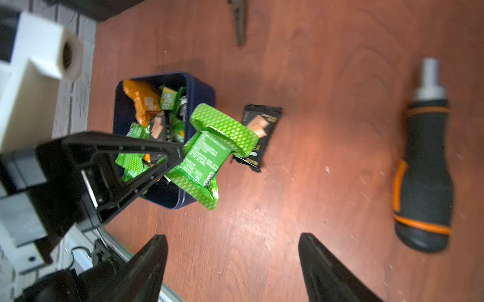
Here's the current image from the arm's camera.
L/R offset to the black-and-orange screwdriver near column 424, row 170: right 15.6cm
the black cookie packet near column 262, row 123 lateral side: right
gripper line to the black-and-orange screwdriver near column 424, row 170, vertical (wrist cam): up 1.1cm
the black cookie packet near column 262, row 123 up/down offset (gripper frame): up 1.7cm
